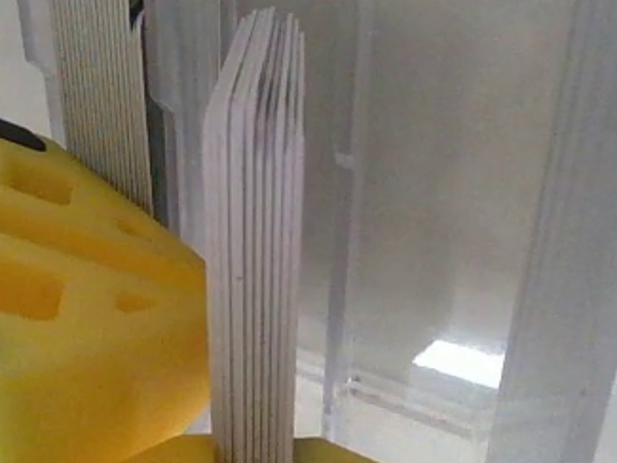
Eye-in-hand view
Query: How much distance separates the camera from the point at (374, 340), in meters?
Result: About 0.168 m from the camera.
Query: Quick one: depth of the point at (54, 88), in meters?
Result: 0.110 m from the camera.
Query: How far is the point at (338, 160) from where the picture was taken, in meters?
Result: Maybe 0.150 m.
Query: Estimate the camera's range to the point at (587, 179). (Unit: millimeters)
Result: That's 131 mm.
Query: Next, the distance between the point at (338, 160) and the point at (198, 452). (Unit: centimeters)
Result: approx 7.9 cm
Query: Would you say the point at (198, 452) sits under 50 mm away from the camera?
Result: No
